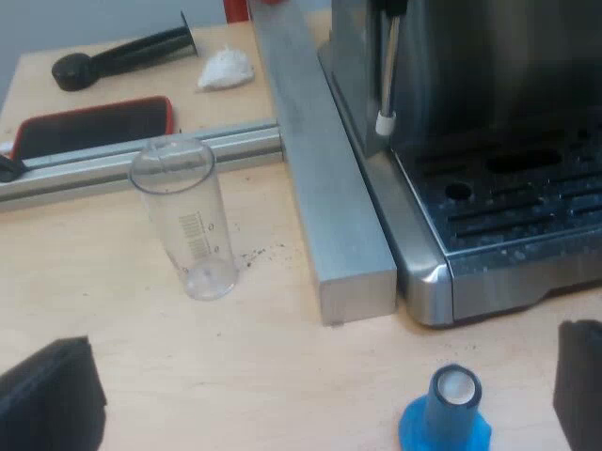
1. Would a 10cm slot accommodate the crumpled white tissue widthwise? Write 1 for yes and 0 for no.
1
2. Work out how far the crumpled white tissue is from the camera's viewpoint.
59.6cm.
3. Looking at this photo, what's the depth of the metal bar?
41.5cm.
4. whats closer to the camera the red-edged dark slab or the blue tamper
The blue tamper.
5. Checking: how far is the aluminium rail from my camera right now?
49.1cm.
